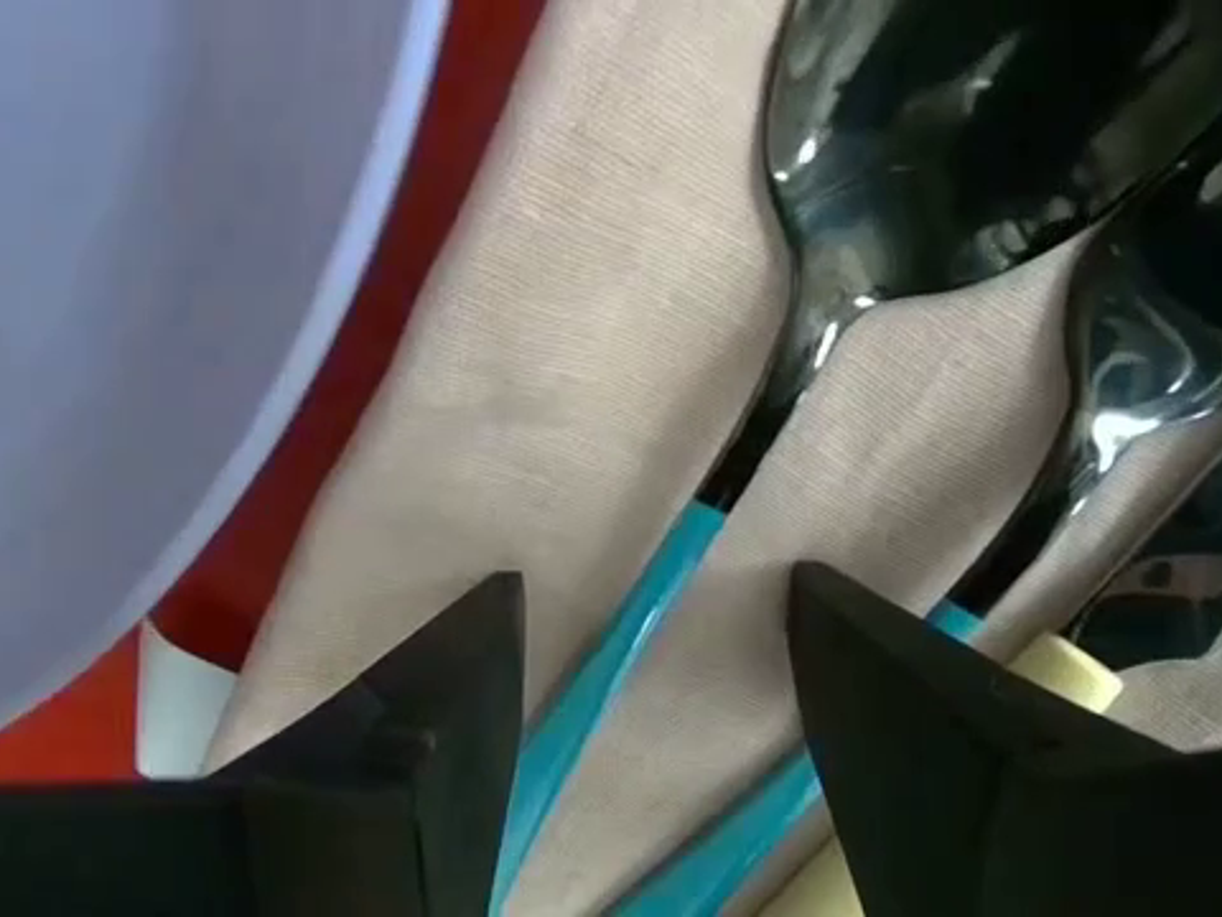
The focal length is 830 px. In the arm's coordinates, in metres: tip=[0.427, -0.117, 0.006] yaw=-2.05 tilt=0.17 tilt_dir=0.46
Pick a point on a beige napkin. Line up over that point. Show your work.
Beige napkin: pixel (507, 434)
Going straight down, the gripper lands at: (657, 600)
Offset right in the image ≈ -0.018 m
Offset up in the image ≈ 0.023 m
Image right, in the arm's axes = (cos(yaw), sin(yaw)) = (cos(-2.05), sin(-2.05)) = (-0.461, -0.887)
Image up, in the arm's axes = (-sin(yaw), cos(yaw)) = (0.887, -0.461)
Move = offset right · image right + offset up · image up = -0.018 · (-0.461, -0.887) + 0.023 · (0.887, -0.461) = (0.029, 0.005) m
Goal = tip + move = (0.427, -0.117) + (0.029, 0.005) = (0.456, -0.112) m
Distance to move = √(0.029² + 0.005²) = 0.029 m
Already lined up (within 0.02 m)? 0.029 ≥ 0.02, so no
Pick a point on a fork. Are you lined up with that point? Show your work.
Fork: pixel (1197, 230)
Going straight down, the gripper lands at: (657, 600)
Offset right in the image ≈ 0.054 m
Offset up in the image ≈ 0.047 m
Image right, in the arm's axes = (cos(yaw), sin(yaw)) = (cos(-2.05), sin(-2.05)) = (-0.461, -0.887)
Image up, in the arm's axes = (-sin(yaw), cos(yaw)) = (0.887, -0.461)
Move = offset right · image right + offset up · image up = 0.054 · (-0.461, -0.887) + 0.047 · (0.887, -0.461) = (0.017, -0.070) m
Goal = tip + move = (0.427, -0.117) + (0.017, -0.070) = (0.444, -0.187) m
Distance to move = √(0.017² + (-0.070)²) = 0.072 m
Lined up (within 0.02 m)? 0.072 ≥ 0.02, so no
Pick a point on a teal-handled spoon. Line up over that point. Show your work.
Teal-handled spoon: pixel (866, 154)
Going straight down, the gripper lands at: (657, 600)
Offset right in the image ≈ 0.020 m
Offset up in the image ≈ 0.054 m
Image right, in the arm's axes = (cos(yaw), sin(yaw)) = (cos(-2.05), sin(-2.05)) = (-0.461, -0.887)
Image up, in the arm's axes = (-sin(yaw), cos(yaw)) = (0.887, -0.461)
Move = offset right · image right + offset up · image up = 0.020 · (-0.461, -0.887) + 0.054 · (0.887, -0.461) = (0.039, -0.043) m
Goal = tip + move = (0.427, -0.117) + (0.039, -0.043) = (0.466, -0.160) m
Distance to move = √(0.039² + (-0.043)²) = 0.058 m
Already lined up (within 0.02 m)? 0.058 ≥ 0.02, so no
